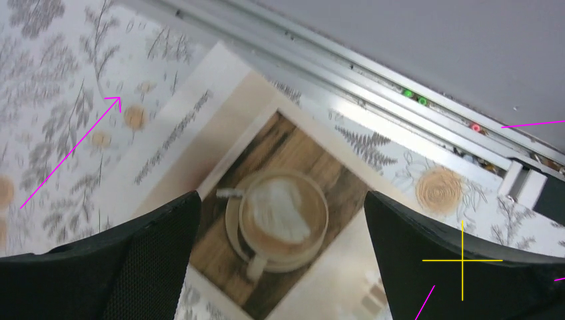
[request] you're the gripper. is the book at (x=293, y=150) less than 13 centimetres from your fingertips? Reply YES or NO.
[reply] YES.
